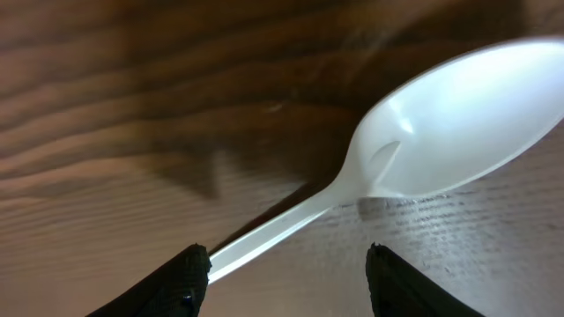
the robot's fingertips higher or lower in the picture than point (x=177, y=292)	higher
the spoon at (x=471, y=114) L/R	right
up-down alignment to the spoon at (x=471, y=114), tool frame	up 1.9 inches
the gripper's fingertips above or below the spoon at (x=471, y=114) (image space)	below
